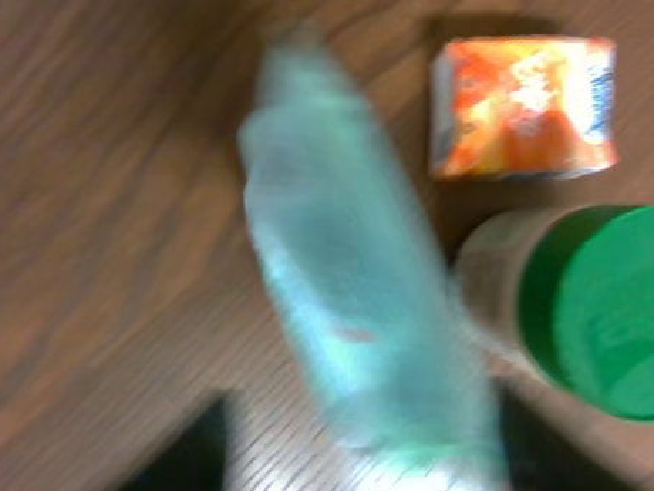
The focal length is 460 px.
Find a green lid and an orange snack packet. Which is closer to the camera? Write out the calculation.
Green lid: pixel (633, 306), depth ≈ 13.1 cm
Orange snack packet: pixel (522, 87), depth ≈ 18.4 cm
Depths: 13.1 < 18.4
Closer to the camera: green lid
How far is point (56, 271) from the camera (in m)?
0.188
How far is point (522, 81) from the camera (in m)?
0.184
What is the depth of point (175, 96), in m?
0.190
